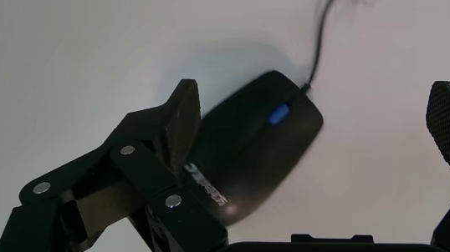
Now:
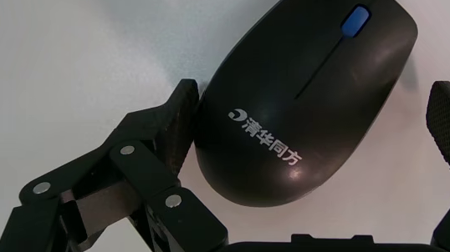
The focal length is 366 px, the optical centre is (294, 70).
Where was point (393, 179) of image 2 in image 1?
[302, 224]
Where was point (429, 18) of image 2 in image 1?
[338, 112]
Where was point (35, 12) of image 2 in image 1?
[69, 87]
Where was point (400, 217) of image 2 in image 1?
out of view
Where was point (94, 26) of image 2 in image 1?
[108, 100]
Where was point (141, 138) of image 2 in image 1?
on the gripper
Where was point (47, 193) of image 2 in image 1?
on the gripper
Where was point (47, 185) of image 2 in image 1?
on the gripper
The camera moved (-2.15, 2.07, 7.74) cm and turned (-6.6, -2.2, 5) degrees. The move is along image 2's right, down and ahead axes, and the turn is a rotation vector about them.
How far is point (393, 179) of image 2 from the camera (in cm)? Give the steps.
In image 1: (302, 224)
Lens distortion: small
Without the rotation = (302, 224) rotated by (6.6, 2.2, -5) degrees = (327, 175)
Disparity in x = 327 - 393 = -66 px
Pixels from centre = 327 - 294 = 33 px
Depth = (focal length * move right - pixels from centre * move ahead) / disparity = (366 * (-2.15) - 33 * 7.74) / (-66) = (-786.9 - 255.42) / (-66) = -1042.32 / (-66) = 15.8 cm
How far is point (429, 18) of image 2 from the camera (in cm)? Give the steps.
In image 1: (338, 112)
Lens distortion: small
Without the rotation = (338, 112) rotated by (6.6, 2.2, -5) degrees = (354, 65)
Disparity in x = 354 - 429 = -75 px
Pixels from centre = 354 - 294 = 60 px
Depth = (focal length * move right - pixels from centre * move ahead) / disparity = (366 * (-2.15) - 60 * 7.74) / (-75) = (-786.9 - 464.4) / (-75) = -1251.3 / (-75) = 16.7 cm
